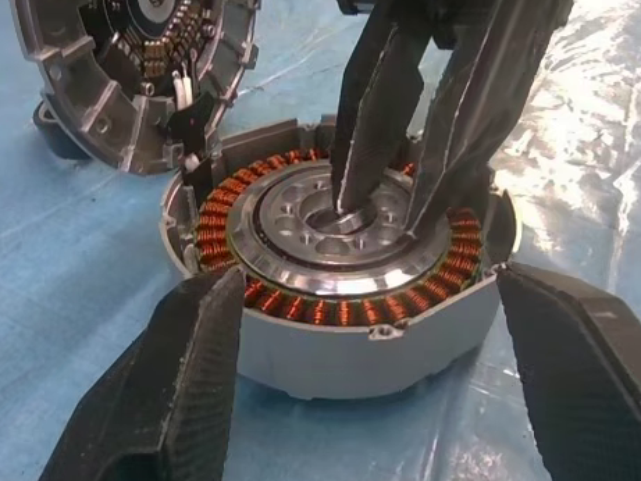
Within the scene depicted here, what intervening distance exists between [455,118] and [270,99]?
0.144 metres

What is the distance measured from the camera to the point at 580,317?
0.252ft

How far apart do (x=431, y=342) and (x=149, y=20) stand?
0.343 feet

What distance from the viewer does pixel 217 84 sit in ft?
0.530

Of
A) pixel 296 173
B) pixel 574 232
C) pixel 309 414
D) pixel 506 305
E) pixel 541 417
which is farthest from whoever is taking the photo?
pixel 574 232

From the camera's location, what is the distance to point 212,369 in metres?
0.079

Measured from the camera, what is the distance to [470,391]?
13.8 cm

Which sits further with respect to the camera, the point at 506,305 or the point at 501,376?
the point at 501,376

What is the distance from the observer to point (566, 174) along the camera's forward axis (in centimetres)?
21.3

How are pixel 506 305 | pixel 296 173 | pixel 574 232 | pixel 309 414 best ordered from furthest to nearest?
pixel 574 232 → pixel 296 173 → pixel 309 414 → pixel 506 305

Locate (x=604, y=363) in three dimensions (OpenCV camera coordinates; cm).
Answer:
(3.6, 1.6, 6.9)

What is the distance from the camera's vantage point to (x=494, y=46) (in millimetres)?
130

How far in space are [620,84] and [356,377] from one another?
0.781ft

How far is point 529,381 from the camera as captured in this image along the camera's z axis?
0.100m

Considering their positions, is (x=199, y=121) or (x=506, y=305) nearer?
(x=506, y=305)

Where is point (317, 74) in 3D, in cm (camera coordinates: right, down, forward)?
(-0.2, -8.5, 27.9)

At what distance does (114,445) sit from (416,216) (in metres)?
0.093

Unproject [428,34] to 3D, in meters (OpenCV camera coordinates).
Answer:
(0.032, -0.062, 0.163)

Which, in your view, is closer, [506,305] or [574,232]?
[506,305]

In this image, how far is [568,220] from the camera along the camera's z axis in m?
0.192

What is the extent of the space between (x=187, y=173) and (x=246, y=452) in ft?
0.250

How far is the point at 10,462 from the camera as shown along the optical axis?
0.401 ft

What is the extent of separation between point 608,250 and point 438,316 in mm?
94
